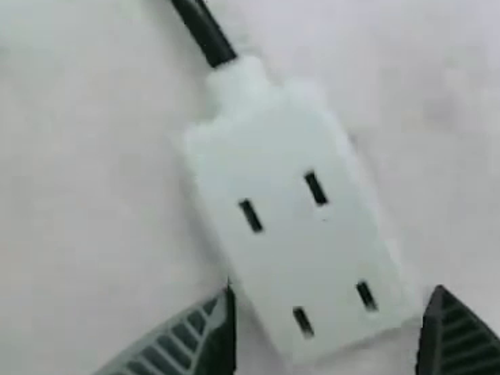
the white outlet socket length	2 inches
